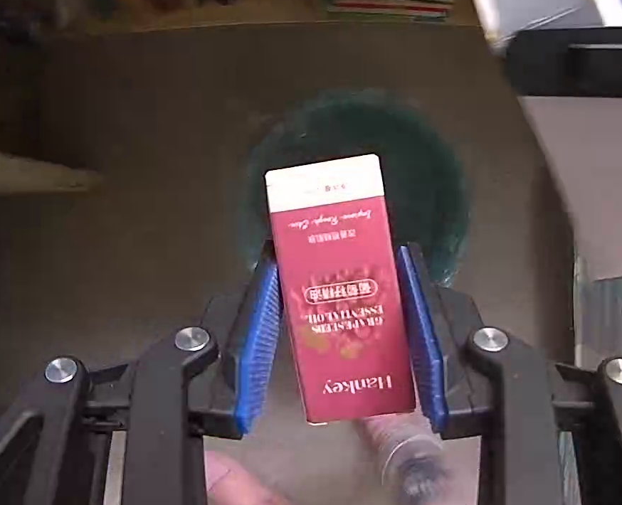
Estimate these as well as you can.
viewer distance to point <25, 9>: 53.8 centimetres.
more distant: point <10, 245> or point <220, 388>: Point <10, 245>.
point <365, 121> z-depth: 47.5 centimetres.
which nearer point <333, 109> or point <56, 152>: Point <333, 109>.
